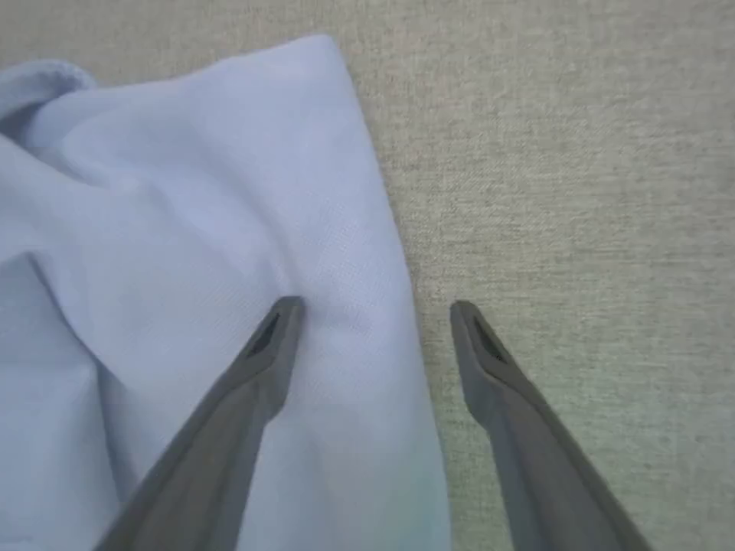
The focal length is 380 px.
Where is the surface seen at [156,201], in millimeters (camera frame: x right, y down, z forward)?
(-70, -24, 123)

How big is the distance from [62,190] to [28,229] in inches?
0.72

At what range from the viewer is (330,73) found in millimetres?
115

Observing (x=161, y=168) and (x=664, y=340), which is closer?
(x=664, y=340)

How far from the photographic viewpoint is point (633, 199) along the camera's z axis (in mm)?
103

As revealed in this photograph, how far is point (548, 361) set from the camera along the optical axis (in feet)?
0.344

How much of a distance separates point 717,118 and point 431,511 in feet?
0.444

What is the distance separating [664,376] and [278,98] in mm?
133

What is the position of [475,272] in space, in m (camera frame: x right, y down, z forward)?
(0.031, -0.001, 0.109)

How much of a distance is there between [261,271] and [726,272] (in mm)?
128

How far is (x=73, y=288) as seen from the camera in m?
0.119

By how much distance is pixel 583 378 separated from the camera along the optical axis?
10.3 centimetres

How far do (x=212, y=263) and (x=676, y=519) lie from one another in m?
0.150

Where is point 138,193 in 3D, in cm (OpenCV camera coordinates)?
(-7.5, -2.7, 12.2)

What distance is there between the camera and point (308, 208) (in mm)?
111

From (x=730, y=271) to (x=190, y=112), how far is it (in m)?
0.159

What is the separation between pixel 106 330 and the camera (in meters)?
0.117

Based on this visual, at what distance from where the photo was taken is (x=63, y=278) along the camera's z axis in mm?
119

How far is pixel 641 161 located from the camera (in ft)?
0.337
